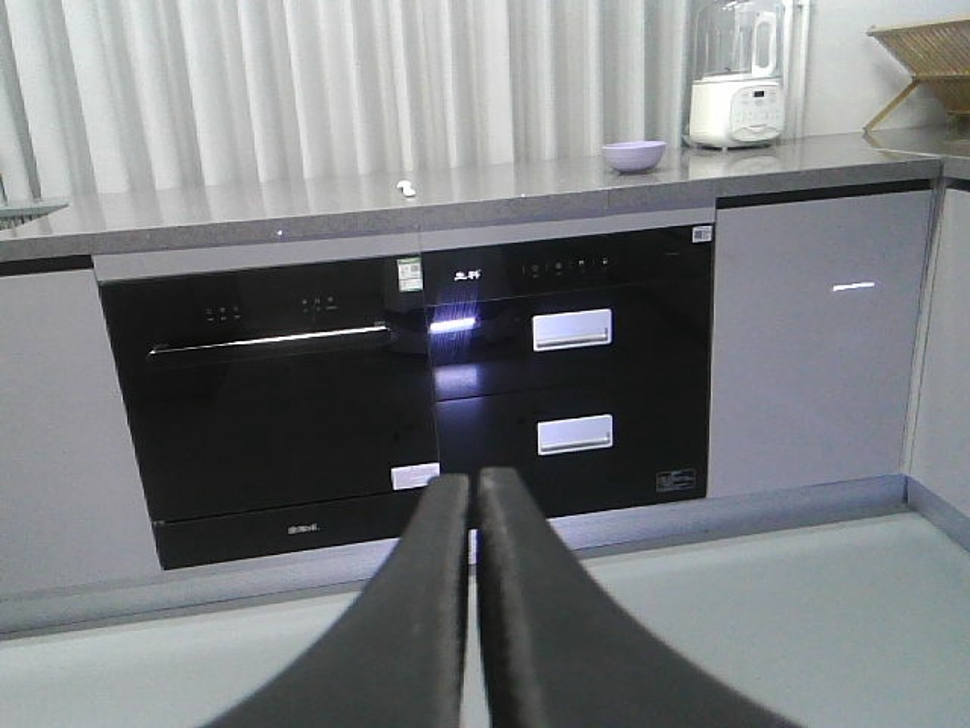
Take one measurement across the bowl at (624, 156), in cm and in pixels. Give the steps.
True size: about 11.2 cm
Opposite edges: (605, 156), (661, 156)
Size in pixels = 661 - 605 = 56 px
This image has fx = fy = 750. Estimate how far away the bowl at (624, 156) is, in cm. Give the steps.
Depth = focal length * true size / size in pixels = 750 * 11.2 / 56 = 150.0 cm
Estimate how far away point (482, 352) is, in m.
1.49
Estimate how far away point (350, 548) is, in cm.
159.1
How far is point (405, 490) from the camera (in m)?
1.56
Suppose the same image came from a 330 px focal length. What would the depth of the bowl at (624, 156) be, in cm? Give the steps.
Depth = focal length * true size / size in pixels = 330 * 11.2 / 56 = 66.0 cm
